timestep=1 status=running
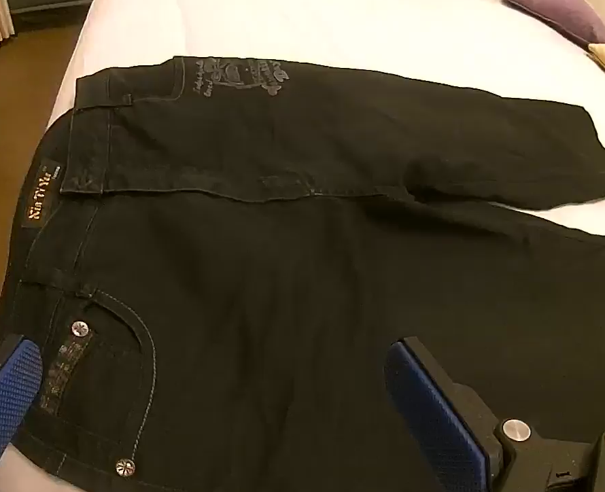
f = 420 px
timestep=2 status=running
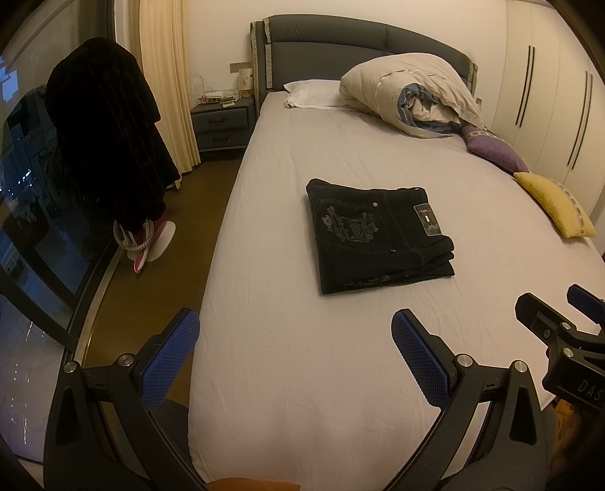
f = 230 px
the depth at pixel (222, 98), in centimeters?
approx. 133.7 cm
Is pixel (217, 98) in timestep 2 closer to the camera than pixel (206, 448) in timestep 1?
no
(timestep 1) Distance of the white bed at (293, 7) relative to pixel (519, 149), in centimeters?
approx. 44.4 cm
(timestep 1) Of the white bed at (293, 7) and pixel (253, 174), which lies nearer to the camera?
pixel (253, 174)
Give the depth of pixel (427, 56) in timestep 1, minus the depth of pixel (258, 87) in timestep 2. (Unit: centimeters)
-73.7 cm
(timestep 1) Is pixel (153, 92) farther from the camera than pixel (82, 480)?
yes
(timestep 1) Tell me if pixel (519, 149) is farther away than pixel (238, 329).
yes
